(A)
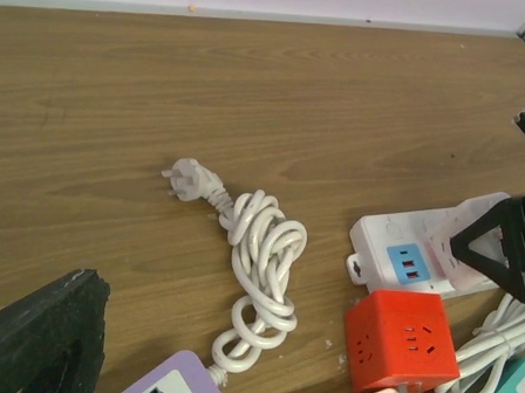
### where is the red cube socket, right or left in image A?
Right.

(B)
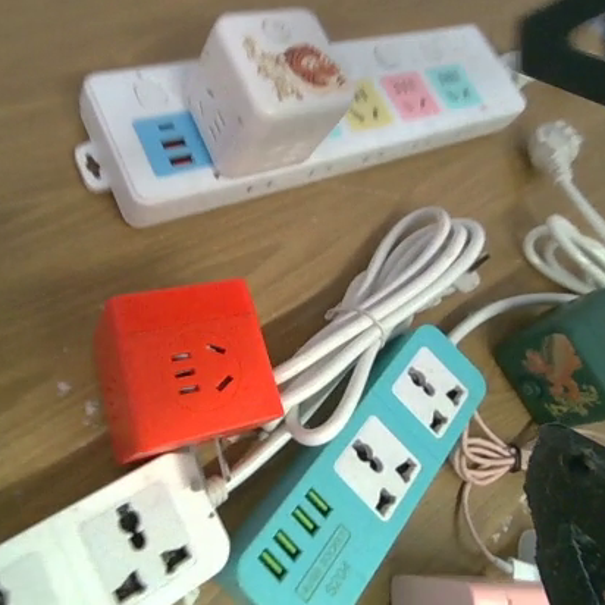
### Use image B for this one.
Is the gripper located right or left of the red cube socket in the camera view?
Right.

